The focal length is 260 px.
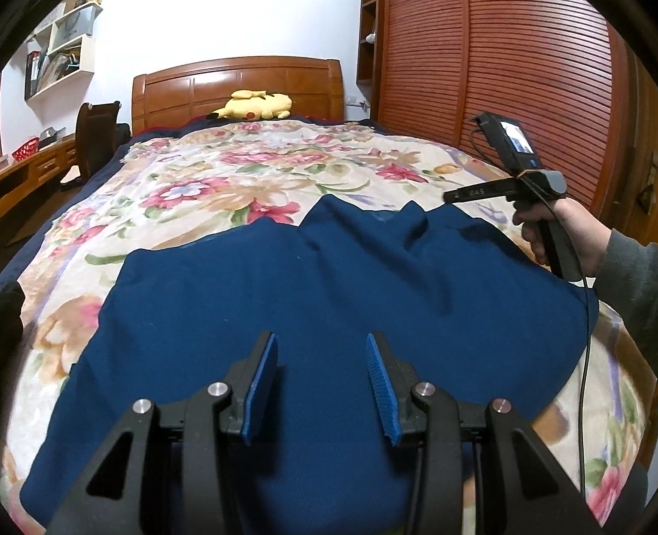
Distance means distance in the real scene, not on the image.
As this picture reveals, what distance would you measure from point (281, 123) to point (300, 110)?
35.4 centimetres

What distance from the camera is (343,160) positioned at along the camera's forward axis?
724 millimetres

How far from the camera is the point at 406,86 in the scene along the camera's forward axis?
3.819 feet

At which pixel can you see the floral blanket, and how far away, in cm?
[223,174], 59.9 cm

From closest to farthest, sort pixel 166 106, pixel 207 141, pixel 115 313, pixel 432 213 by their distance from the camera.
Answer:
pixel 115 313
pixel 432 213
pixel 207 141
pixel 166 106

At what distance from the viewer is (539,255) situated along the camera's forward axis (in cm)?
24.7

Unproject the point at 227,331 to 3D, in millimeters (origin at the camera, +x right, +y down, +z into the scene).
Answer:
(-74, 47, 180)

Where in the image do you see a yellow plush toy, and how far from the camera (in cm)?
[255,105], 126.1 cm

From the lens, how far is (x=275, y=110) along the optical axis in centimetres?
131.2

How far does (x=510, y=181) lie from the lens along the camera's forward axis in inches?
9.17

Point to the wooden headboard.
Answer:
(236, 86)

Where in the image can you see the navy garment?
(309,295)

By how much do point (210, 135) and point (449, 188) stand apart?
1.147 meters

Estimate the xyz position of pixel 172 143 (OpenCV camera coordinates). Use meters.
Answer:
(-0.786, -0.632, 1.059)

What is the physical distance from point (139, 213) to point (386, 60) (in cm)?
159.3

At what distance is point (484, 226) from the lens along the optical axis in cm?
32.2

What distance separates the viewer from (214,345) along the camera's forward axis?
0.166 metres

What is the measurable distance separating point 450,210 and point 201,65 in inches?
69.43

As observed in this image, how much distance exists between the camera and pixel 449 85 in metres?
0.895

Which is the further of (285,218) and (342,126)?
(342,126)

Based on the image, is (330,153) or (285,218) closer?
(285,218)
